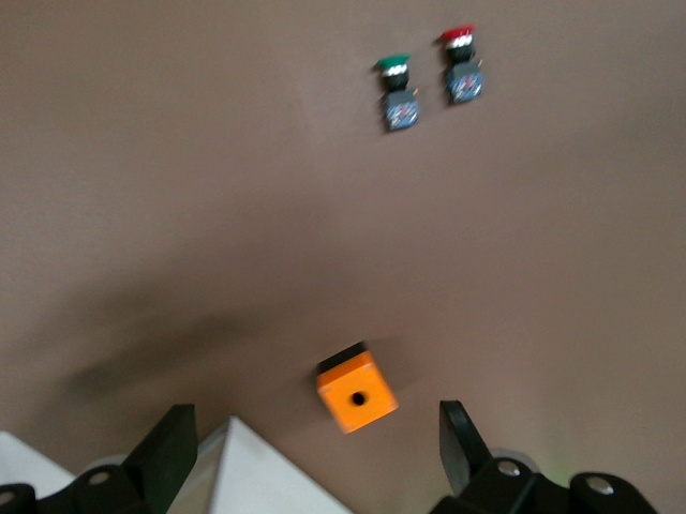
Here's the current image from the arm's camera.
Viewed through the wrist-mounted camera, the green-capped button seen at (x=397, y=93) is displaced vertically from the gripper's boresight by 8.3 inches up.
The lateral move that lines the hand up with the green-capped button seen at (x=397, y=93) is 2.9 inches to the right.
Along where the gripper points, the separation between its tips and the green-capped button seen at (x=397, y=93) is 13.1 inches.
